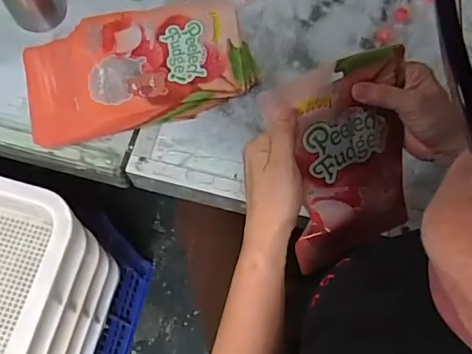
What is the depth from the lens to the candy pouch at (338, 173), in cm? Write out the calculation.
Opposite edges: (401, 45), (303, 274)
Actual span across the line of sight ≈ 25.6 cm
Span in pixels = √((401 - 303)² + (274 - 45)²) = 249 px
Focal length ≈ 480 px
Distance from the camera = focal length × actual span / span in pixels = 480 × 25.6 / 249 = 49.3 cm
